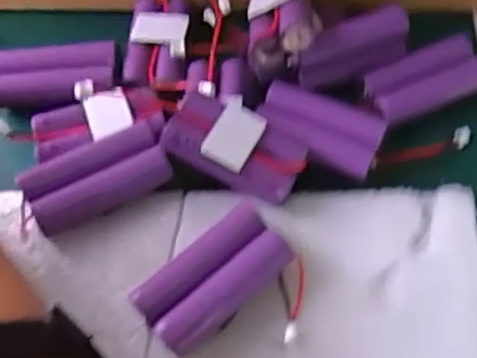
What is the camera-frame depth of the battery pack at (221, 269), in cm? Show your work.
Edge pixels: (152, 330), (274, 230)
Real size parallel to the image plane ≈ 6.9 cm
Size in the image = √((274 − 152)² + (330 − 230)²) = 158 px
Focal length ≈ 690 px
Distance from the camera = focal length × real size ÷ size in the image = 690 × 6.9 ÷ 158 = 30.1 cm
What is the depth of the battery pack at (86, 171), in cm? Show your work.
Edge pixels: (29, 207), (163, 149)
Real size parallel to the image plane ≈ 7.0 cm
Size in the image = √((163 − 29)² + (207 − 149)²) = 146 px
Distance from the camera = focal length × real size ÷ size in the image = 690 × 7.0 ÷ 146 = 33.1 cm
